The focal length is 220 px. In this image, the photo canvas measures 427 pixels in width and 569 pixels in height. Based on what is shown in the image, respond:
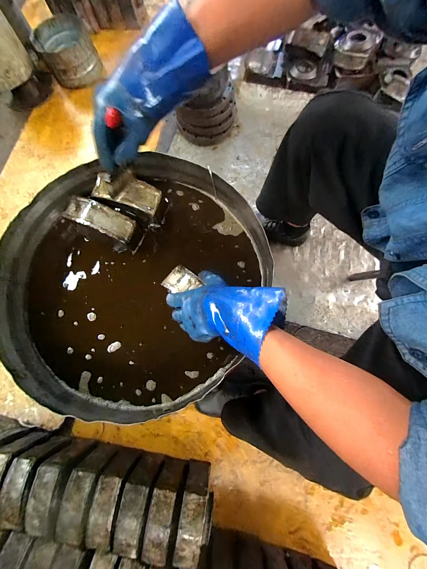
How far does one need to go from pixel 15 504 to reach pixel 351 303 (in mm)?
1170

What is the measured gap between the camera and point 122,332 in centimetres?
50.9

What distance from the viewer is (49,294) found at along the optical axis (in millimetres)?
531

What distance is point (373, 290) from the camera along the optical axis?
2.698ft

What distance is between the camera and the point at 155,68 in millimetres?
284

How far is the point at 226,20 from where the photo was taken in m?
0.258

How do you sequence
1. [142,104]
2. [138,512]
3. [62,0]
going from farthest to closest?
[62,0] → [138,512] → [142,104]

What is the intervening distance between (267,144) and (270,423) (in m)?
1.096

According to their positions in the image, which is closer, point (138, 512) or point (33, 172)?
point (138, 512)

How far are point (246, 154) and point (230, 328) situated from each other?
38.02 inches

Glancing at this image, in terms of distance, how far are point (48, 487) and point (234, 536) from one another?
55.3 cm

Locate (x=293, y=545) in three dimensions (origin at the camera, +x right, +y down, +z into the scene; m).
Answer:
(0.249, 0.808, 0.678)

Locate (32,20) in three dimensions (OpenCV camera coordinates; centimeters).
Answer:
(-112.8, -165.1, 136.6)

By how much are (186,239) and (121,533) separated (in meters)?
0.759

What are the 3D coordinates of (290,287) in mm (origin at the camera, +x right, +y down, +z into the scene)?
(287, 13, 818)

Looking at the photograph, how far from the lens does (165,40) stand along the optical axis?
26.8 centimetres

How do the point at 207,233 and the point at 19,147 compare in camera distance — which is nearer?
the point at 207,233

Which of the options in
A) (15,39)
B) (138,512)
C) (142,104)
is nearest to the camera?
(142,104)

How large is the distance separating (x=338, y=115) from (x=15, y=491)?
111.2 centimetres

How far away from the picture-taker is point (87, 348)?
0.501 metres

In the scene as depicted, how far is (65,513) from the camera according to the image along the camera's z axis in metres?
0.566

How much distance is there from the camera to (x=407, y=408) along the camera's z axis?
0.699ft

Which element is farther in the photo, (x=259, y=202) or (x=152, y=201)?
(x=259, y=202)
